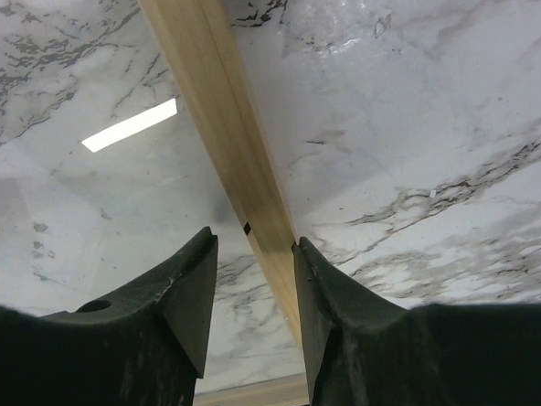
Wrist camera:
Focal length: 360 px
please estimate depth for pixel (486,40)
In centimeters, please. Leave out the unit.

11.5

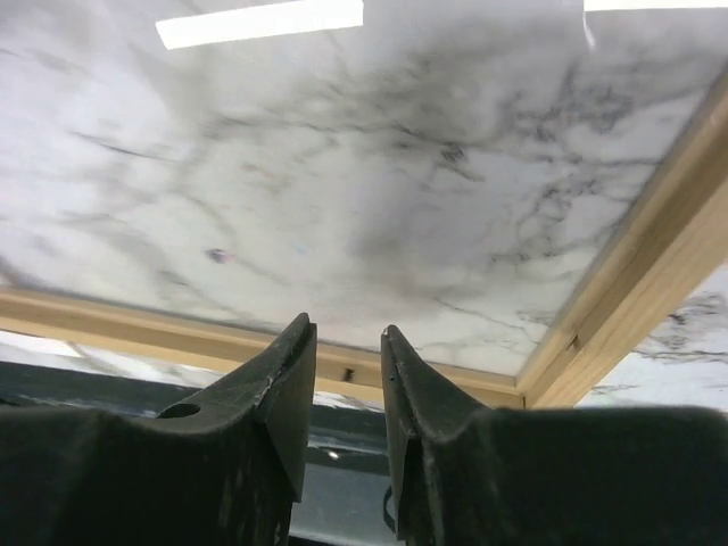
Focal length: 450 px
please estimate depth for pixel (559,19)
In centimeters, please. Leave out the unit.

9.2

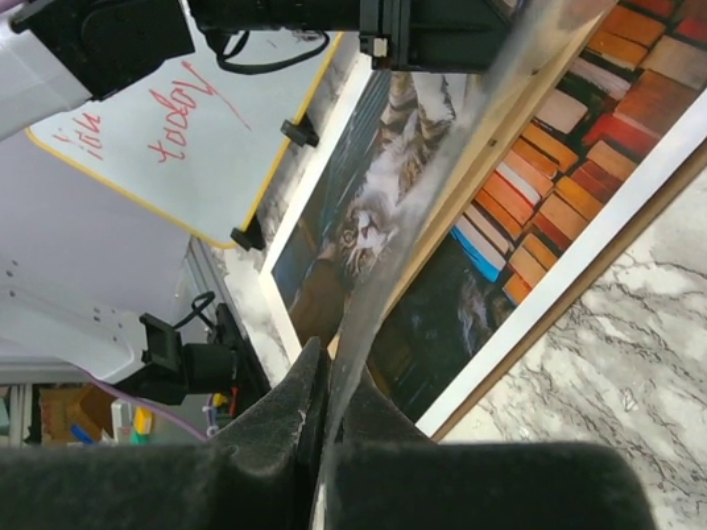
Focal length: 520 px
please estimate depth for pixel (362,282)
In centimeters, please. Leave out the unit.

44.8

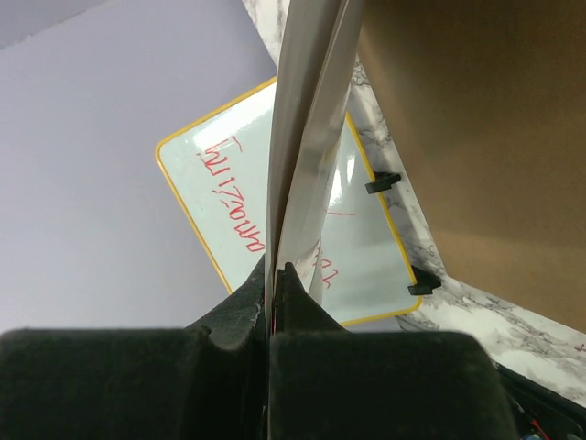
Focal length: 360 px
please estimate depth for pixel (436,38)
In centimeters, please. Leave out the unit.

26.3

